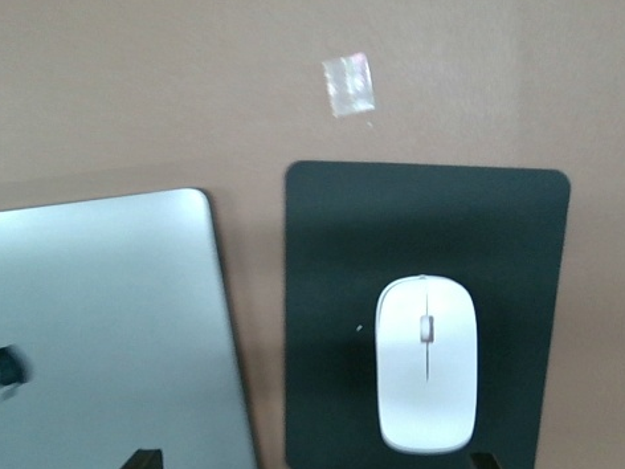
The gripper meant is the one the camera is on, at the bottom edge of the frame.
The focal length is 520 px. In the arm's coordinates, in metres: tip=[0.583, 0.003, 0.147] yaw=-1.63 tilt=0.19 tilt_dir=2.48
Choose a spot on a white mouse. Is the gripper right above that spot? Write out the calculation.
White mouse: at (425, 310)
Spot straight below the gripper: (358, 309)
Error right in the image: about 0.040 m
Error up in the image: about 0.004 m
Image right, in the arm's axes = (cos(yaw), sin(yaw)) = (cos(-1.63), sin(-1.63)) = (-0.059, -0.998)
Image up, in the arm's axes = (-sin(yaw), cos(yaw)) = (0.998, -0.059)
Move = error right * image right + error up * image up = 0.040 * (-0.059, -0.998) + 0.004 * (0.998, -0.059) = (0.002, -0.040) m
New position = tip + move = (0.583, 0.003) + (0.002, -0.040) = (0.585, -0.037) m
Distance to move = sqrt(0.002^2 + (-0.040)^2) = 0.040 m
Lined up (within 0.02 m)? 0.040 >= 0.02, so no
